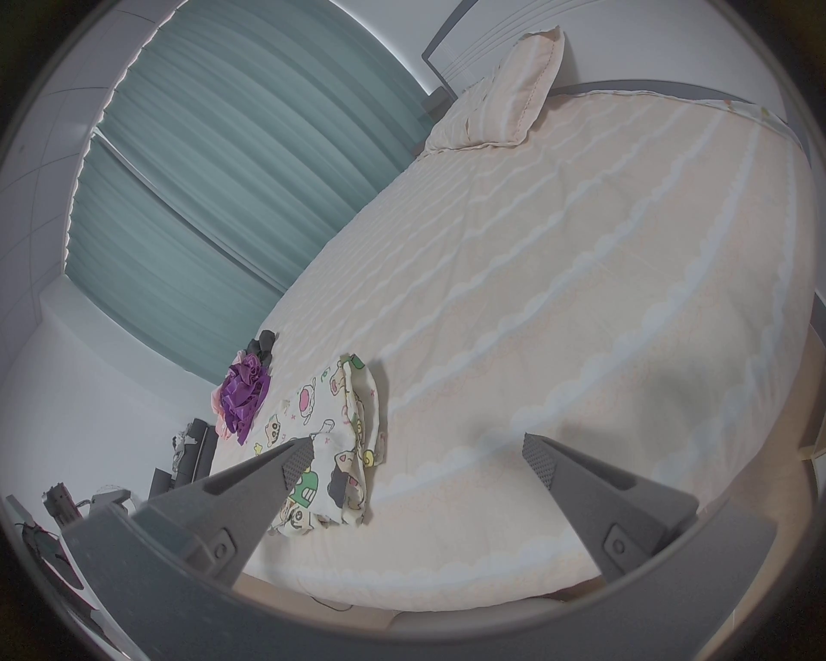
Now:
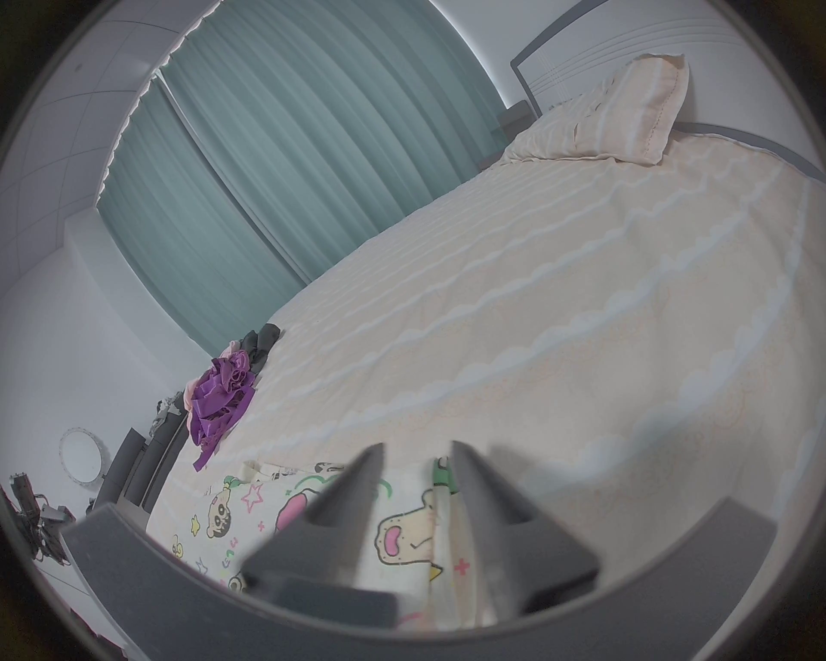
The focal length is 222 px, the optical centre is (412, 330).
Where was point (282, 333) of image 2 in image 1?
[277, 335]
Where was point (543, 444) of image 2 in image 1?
[401, 327]
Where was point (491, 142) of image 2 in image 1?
[420, 128]
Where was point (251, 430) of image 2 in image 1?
[277, 395]
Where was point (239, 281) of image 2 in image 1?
[221, 305]
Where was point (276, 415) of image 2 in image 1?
[293, 377]
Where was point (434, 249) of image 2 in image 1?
[372, 247]
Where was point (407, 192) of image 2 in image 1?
[353, 190]
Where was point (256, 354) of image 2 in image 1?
[261, 355]
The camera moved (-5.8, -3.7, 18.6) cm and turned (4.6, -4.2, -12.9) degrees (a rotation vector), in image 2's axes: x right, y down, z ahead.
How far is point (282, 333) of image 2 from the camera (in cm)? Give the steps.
Same point in image 1: (277, 335)
Lens distortion: too large to triangulate
Depth by eye ≈ 66.3 cm
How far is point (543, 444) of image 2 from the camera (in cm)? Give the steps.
Same point in image 1: (401, 327)
Lens distortion: too large to triangulate
Depth by eye ≈ 9.1 cm
